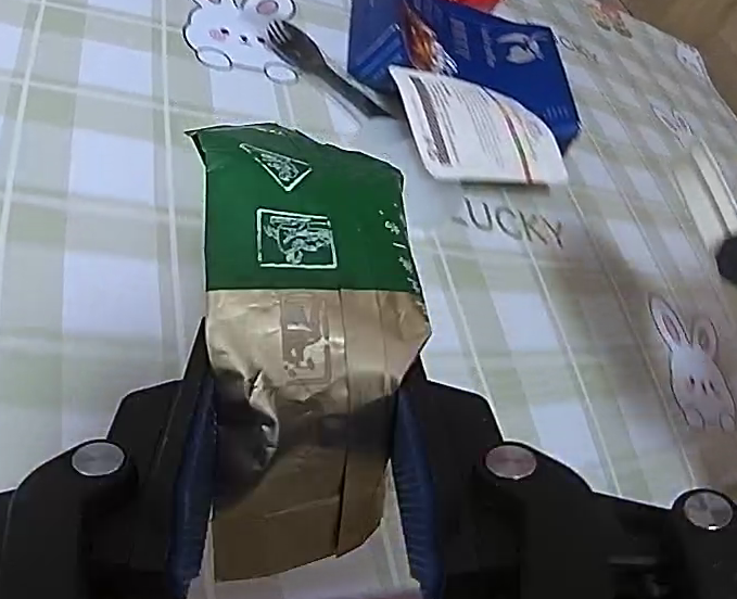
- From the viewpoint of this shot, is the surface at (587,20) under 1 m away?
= yes
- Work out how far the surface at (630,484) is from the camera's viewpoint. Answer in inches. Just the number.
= 11.9
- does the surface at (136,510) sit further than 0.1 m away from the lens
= no
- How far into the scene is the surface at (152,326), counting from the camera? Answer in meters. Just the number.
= 0.226
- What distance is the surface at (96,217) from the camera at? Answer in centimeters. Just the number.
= 23.5
